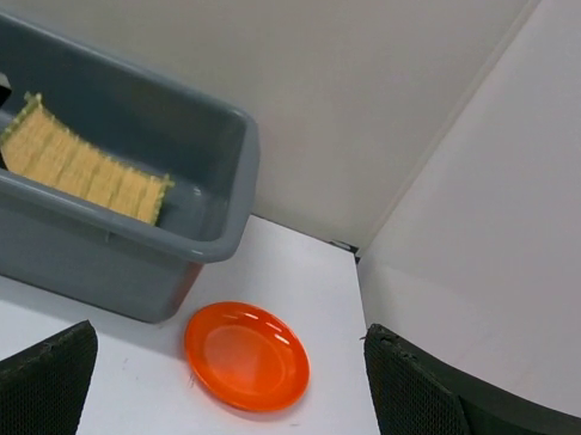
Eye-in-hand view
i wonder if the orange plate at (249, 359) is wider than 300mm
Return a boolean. false
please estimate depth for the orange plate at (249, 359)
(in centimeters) 53.6cm
